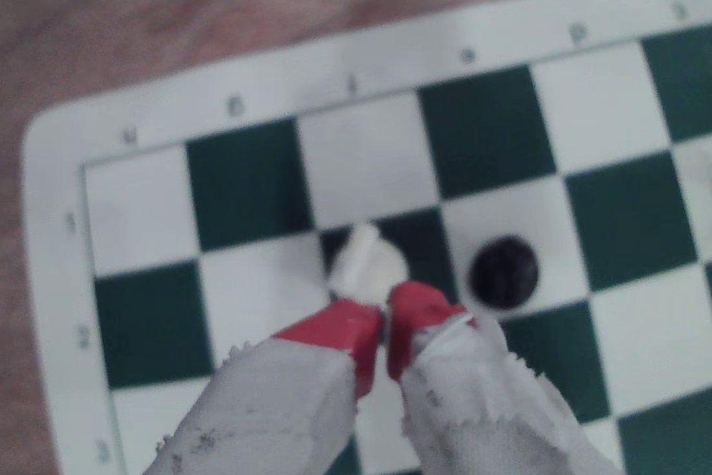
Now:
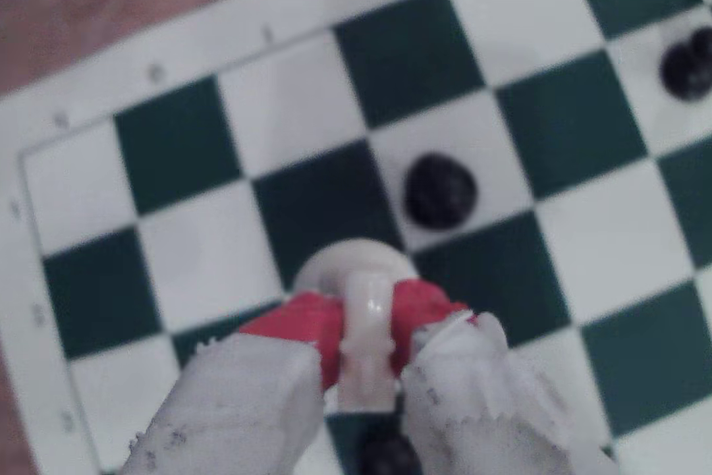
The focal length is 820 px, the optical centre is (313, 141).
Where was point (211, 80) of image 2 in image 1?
[290, 122]
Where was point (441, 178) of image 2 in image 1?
[509, 259]
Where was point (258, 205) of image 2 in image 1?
[325, 260]
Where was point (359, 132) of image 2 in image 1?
[432, 200]
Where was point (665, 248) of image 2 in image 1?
[702, 352]
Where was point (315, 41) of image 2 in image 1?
[398, 100]
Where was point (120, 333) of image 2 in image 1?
[170, 369]
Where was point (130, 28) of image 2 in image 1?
[211, 55]
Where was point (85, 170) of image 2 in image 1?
[149, 193]
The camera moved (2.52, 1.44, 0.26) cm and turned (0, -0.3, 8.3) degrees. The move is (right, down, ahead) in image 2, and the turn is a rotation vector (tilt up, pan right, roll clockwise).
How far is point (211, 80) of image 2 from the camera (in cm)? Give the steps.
Match in image 1: (290, 122)
Lens distortion: small
With the camera's turn undone = (290, 122) rotated by (0, 0.3, -8.3) degrees = (292, 125)
Parallax in x = 292 - 211 = 81 px
Pixels from centre = 292 - 313 = -21 px
Depth = (focal length * move right - pixels from centre * move ahead) / parallax = (820 * 2.52 - (-21) * 0.26) / 81 = (2066.4 - (-5.46)) / 81 = 2071.86 / 81 = 25.6 cm
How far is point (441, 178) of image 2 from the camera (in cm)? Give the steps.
Match in image 1: (509, 259)
Lens distortion: too large to triangulate
Depth: about 20.0 cm
